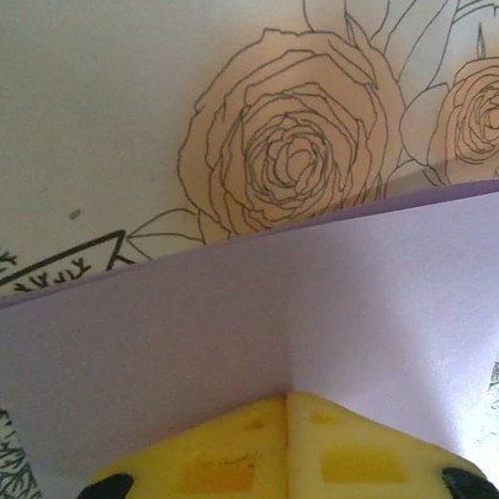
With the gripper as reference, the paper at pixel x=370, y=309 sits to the right.
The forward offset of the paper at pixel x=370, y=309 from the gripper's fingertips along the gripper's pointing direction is 0.8 cm.
